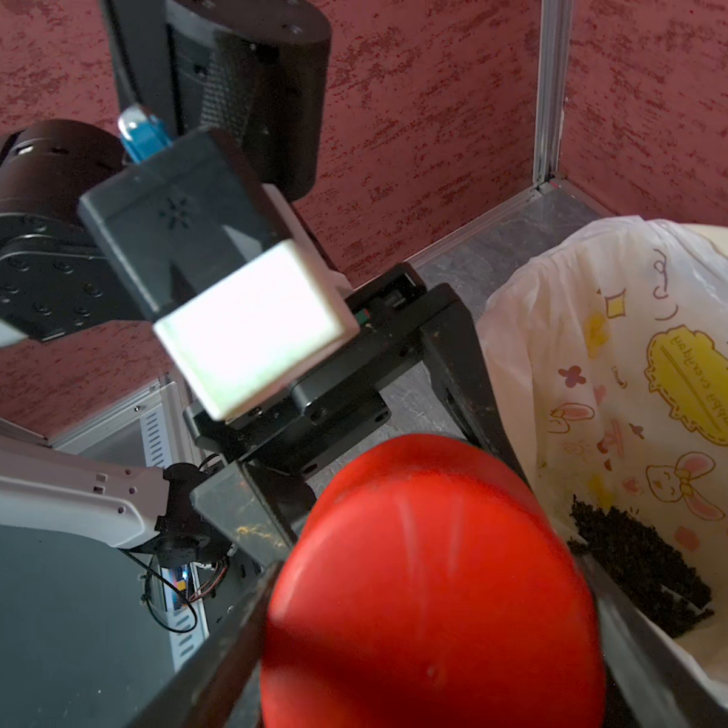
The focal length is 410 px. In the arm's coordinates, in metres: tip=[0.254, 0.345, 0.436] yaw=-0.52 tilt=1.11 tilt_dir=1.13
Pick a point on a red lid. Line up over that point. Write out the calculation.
Red lid: at (432, 615)
Spot straight below the gripper: (426, 589)
Gap right in the image ≈ 0.005 m
Gap up in the image ≈ -0.007 m
Image right, in the arm's axes = (cos(yaw), sin(yaw)) = (cos(-0.52), sin(-0.52)) = (0.868, -0.497)
Image up, in the arm's axes = (-sin(yaw), cos(yaw)) = (0.497, 0.868)
Move = gap right · image right + gap up · image up = 0.005 · (0.868, -0.497) + (-0.007) · (0.497, 0.868) = (0.001, -0.009) m
Target = tip + move = (0.254, 0.345) + (0.001, -0.009) = (0.255, 0.336) m
Distance to move = √(0.001² + (-0.009)²) = 0.009 m
Lined up to begin with (within 0.02 m)? 0.009 < 0.02, so yes
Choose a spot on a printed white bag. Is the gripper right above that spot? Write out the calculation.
Printed white bag: at (683, 411)
Spot straight below the gripper: (426, 589)
Gap right in the image ≈ 0.184 m
Gap up in the image ≈ 0.158 m
Image right, in the arm's axes = (cos(yaw), sin(yaw)) = (cos(-0.52), sin(-0.52)) = (0.868, -0.497)
Image up, in the arm's axes = (-sin(yaw), cos(yaw)) = (0.497, 0.868)
Move = gap right · image right + gap up · image up = 0.184 · (0.868, -0.497) + 0.158 · (0.497, 0.868) = (0.238, 0.046) m
Target = tip + move = (0.254, 0.345) + (0.238, 0.046) = (0.492, 0.391) m
Distance to move = √(0.238² + 0.046²) = 0.242 m
Lined up (within 0.02 m)? 0.242 ≥ 0.02, so no
